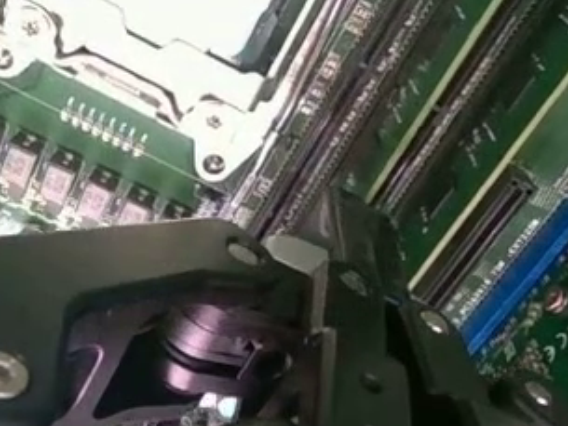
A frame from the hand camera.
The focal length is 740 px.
**Check which of the spot at 375,319 and the spot at 369,218 is farther from the camera.**
spot at 369,218

**Check which of the spot at 28,28 and the spot at 250,412 is farther from the camera.**
spot at 28,28

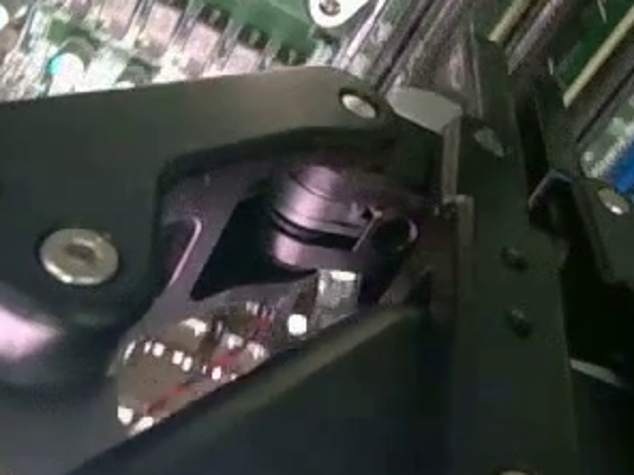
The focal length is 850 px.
**Check which of the spot at 622,274 and the spot at 313,24 is farther from the camera.**
spot at 313,24

